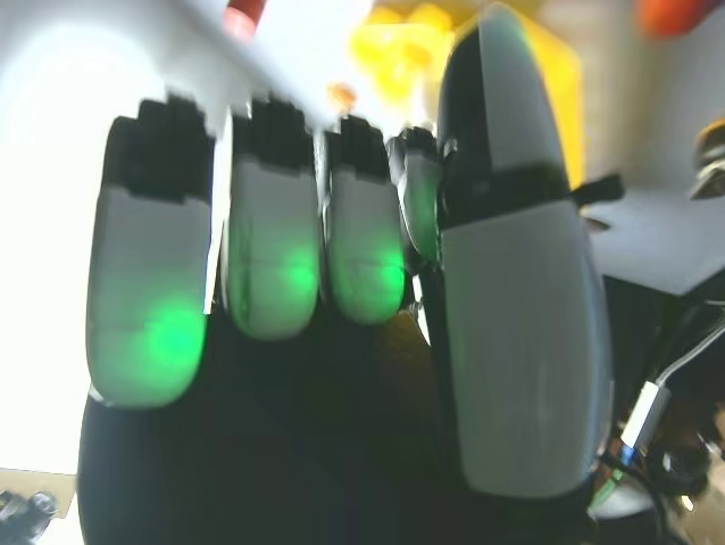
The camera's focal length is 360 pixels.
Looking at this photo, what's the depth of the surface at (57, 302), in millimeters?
360
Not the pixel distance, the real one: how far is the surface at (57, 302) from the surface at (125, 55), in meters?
0.267
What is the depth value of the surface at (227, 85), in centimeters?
45.6
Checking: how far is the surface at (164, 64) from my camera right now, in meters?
0.398
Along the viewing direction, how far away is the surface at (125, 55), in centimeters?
37.2
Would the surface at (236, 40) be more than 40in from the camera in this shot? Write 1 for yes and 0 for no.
0
